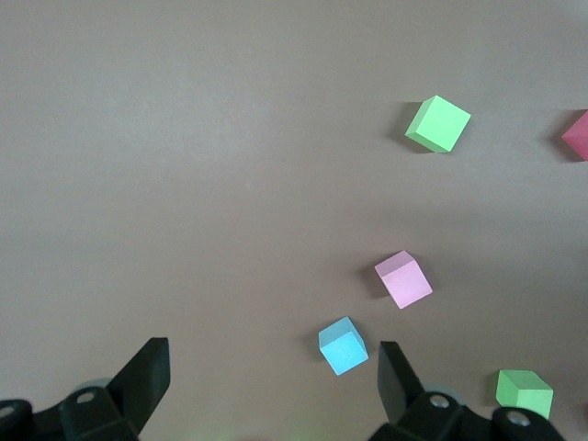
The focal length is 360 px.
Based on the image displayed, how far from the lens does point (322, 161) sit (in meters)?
0.595

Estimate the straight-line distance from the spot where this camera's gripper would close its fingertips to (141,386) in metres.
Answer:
0.059

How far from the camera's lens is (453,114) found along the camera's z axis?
52.0 cm

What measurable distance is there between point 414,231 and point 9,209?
707mm

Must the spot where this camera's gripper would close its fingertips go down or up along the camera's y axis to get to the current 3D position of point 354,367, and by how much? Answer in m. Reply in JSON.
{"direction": "down", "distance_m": 0.177}

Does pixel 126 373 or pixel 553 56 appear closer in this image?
pixel 126 373

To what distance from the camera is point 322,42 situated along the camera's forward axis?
563 millimetres

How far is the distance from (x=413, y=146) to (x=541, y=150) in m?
0.212

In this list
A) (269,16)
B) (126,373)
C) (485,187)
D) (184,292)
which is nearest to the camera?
(126,373)

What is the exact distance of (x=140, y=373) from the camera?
125 mm

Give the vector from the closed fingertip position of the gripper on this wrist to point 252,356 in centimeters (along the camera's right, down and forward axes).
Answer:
(-7.2, 18.1, 49.4)

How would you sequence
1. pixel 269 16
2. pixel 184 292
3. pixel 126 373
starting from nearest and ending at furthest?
pixel 126 373 < pixel 269 16 < pixel 184 292

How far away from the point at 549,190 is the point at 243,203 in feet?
1.699

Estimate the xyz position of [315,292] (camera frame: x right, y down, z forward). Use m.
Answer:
(0.033, 0.121, 0.635)

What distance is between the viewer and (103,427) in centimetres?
9.9

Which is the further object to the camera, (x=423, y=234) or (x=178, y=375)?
(x=178, y=375)

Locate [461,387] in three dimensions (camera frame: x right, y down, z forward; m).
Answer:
(0.308, 0.304, 0.660)

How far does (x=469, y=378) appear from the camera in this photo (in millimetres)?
657

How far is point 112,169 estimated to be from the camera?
1.978 feet

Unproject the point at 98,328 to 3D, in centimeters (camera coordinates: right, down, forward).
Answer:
(-36.6, 19.2, 65.3)

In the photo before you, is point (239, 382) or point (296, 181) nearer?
point (296, 181)

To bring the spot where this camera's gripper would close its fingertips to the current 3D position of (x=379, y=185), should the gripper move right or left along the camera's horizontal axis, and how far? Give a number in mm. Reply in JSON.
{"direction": "right", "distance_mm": 150}

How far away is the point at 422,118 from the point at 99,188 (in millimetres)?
541

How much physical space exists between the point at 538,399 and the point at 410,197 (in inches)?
16.01

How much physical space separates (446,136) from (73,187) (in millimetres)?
615

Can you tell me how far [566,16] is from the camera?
0.550m

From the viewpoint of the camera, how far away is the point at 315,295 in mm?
636
